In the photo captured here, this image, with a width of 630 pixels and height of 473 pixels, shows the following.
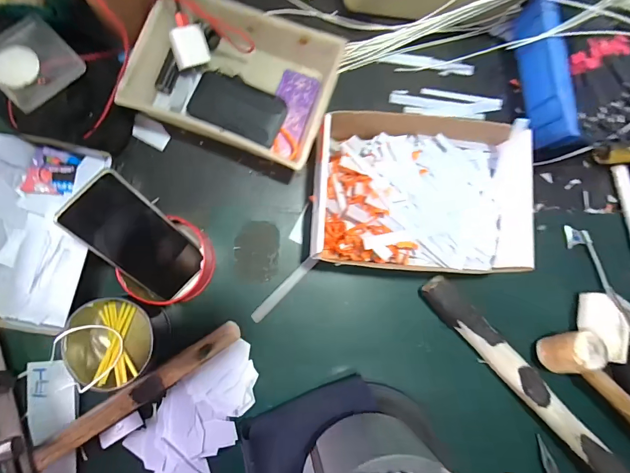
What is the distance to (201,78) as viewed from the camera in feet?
1.60

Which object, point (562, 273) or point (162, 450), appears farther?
point (562, 273)

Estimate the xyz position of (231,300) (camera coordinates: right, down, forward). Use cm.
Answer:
(-11.1, 8.2, 47.4)

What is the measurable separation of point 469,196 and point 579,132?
5.24 inches

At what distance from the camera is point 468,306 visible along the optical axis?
1.600ft

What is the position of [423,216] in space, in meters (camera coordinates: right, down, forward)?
(0.128, -0.024, 0.474)

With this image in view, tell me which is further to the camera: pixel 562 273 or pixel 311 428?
pixel 562 273

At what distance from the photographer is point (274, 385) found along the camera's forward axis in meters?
0.47

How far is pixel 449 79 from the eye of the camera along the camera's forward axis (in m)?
0.55

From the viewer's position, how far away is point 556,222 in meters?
0.54

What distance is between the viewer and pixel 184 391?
452mm

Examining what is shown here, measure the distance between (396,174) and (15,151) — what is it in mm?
458

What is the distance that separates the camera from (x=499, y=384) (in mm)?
504

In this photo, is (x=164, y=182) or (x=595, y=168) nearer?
(x=164, y=182)

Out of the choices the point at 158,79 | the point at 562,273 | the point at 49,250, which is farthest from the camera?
the point at 562,273

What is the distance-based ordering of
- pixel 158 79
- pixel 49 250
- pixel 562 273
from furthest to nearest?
pixel 562 273
pixel 158 79
pixel 49 250

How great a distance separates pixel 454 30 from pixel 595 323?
41.6 cm

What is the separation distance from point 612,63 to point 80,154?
2.071 feet

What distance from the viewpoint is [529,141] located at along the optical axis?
45.6 cm

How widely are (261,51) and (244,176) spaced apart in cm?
17.5

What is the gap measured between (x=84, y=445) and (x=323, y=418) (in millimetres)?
290

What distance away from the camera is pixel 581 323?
1.684 feet

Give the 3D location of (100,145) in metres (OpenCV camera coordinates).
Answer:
(-0.287, -0.120, 0.466)
